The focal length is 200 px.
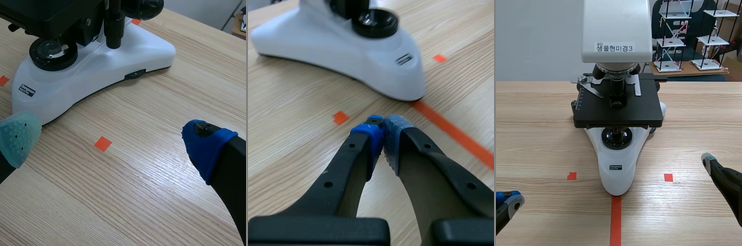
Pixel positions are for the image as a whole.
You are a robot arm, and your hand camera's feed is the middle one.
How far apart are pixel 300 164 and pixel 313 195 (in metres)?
0.180

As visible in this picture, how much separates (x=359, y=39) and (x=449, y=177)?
235 millimetres

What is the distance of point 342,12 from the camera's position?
284mm

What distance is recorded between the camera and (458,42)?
393mm

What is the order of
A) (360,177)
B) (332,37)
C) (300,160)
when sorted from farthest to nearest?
(332,37) > (300,160) > (360,177)

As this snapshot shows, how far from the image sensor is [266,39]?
0.315 meters

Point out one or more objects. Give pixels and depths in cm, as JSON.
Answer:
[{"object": "orange square", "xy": [340, 117], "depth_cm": 27.5}]

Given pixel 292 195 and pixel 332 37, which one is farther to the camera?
pixel 332 37

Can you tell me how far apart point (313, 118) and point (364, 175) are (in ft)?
0.617

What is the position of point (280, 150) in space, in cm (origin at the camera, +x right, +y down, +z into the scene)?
(-11.0, 3.3, 24.2)

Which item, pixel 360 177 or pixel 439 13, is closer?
pixel 360 177

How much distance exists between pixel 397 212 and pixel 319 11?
29.5 centimetres

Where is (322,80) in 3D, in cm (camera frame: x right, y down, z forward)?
(-7.7, -6.7, 31.9)

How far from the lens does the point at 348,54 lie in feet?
0.905

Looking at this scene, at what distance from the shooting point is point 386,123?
0.413 ft

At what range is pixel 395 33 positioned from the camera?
0.272 meters

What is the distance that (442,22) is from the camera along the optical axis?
17.25 inches

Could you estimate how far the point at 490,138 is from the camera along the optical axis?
0.259 m
